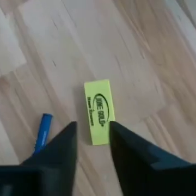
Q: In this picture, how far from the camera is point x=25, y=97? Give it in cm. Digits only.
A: 14
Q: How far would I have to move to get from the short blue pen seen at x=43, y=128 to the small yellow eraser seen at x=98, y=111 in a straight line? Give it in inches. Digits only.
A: 2
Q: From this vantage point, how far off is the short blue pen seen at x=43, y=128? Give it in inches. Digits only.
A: 5
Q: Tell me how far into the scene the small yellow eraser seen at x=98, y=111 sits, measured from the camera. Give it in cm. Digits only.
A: 14
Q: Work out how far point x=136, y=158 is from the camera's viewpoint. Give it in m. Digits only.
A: 0.07
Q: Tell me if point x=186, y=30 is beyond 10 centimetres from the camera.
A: Yes
